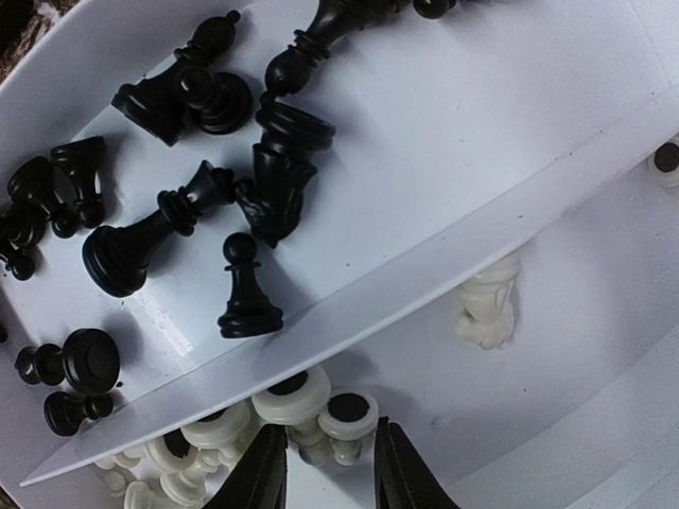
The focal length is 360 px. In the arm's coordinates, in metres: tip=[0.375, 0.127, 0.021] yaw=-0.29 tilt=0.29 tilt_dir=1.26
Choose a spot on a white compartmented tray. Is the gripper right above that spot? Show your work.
White compartmented tray: pixel (482, 119)
Where the gripper would land: (330, 439)
Error right in the image ≈ 0.038 m
Error up in the image ≈ 0.086 m
Image right, in the arm's axes = (cos(yaw), sin(yaw)) = (cos(-0.29), sin(-0.29)) = (0.958, -0.286)
Image up, in the arm's axes = (-sin(yaw), cos(yaw)) = (0.286, 0.958)
Move = error right · image right + error up · image up = 0.038 · (0.958, -0.286) + 0.086 · (0.286, 0.958) = (0.061, 0.072) m
Target = tip + move = (0.375, 0.127) + (0.061, 0.072) = (0.436, 0.199) m
Distance to move = √(0.061² + 0.072²) = 0.094 m
Lined up (within 0.02 m)? 0.094 ≥ 0.02, so no
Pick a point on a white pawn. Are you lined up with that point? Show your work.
White pawn: pixel (350, 416)
Where the gripper would land: (330, 439)
Error right in the image ≈ 0.005 m
Error up in the image ≈ 0.012 m
Image right, in the arm's axes = (cos(yaw), sin(yaw)) = (cos(-0.29), sin(-0.29)) = (0.958, -0.286)
Image up, in the arm's axes = (-sin(yaw), cos(yaw)) = (0.286, 0.958)
Move = error right · image right + error up · image up = 0.005 · (0.958, -0.286) + 0.012 · (0.286, 0.958) = (0.008, 0.010) m
Target = tip + move = (0.375, 0.127) + (0.008, 0.010) = (0.383, 0.137) m
Distance to move = √(0.008² + 0.010²) = 0.013 m
Lined up (within 0.02 m)? 0.013 < 0.02, so yes
